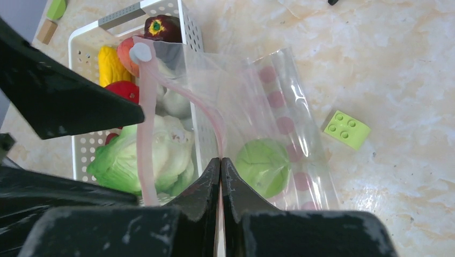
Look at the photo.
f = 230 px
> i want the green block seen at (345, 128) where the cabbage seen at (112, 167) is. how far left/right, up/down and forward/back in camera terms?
Left by 11.3 in, down by 1.9 in, back by 0.0 in
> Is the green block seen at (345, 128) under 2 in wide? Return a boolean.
True
